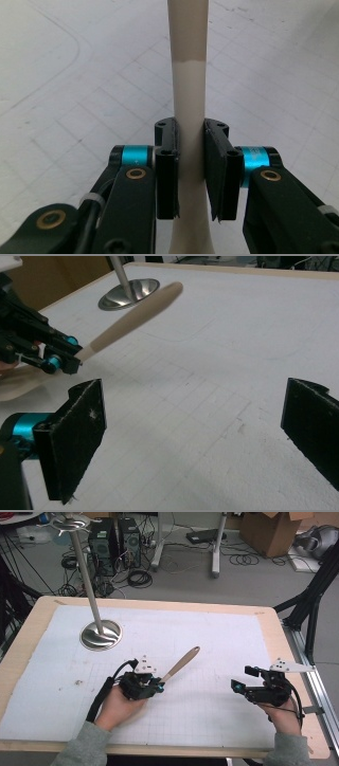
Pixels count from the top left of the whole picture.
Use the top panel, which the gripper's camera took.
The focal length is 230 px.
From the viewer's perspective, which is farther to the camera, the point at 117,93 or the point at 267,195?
the point at 117,93

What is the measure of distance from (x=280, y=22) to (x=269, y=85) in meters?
0.087

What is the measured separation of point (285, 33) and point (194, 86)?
0.189 m

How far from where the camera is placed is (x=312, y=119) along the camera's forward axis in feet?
0.575

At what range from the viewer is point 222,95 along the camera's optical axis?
0.180 meters

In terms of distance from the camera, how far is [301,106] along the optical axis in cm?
18.0

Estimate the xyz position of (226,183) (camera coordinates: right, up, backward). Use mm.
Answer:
(18, -18, -75)

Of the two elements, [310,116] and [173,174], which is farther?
[310,116]

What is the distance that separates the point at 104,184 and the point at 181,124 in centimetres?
3.6

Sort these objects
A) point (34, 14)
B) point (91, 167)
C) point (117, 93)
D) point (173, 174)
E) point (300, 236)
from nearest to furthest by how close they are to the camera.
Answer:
point (300, 236) → point (173, 174) → point (91, 167) → point (117, 93) → point (34, 14)

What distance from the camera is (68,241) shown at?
0.051m

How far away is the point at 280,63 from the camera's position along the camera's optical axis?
0.664ft

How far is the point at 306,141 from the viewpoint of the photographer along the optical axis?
166 millimetres

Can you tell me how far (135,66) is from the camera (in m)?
0.189

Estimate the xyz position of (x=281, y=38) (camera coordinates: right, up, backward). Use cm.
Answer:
(10.6, 8.4, -21.9)

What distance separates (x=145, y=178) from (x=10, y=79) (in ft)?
0.540

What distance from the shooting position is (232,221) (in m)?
0.128

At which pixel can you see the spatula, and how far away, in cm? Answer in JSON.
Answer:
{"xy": [186, 79], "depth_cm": 8.5}
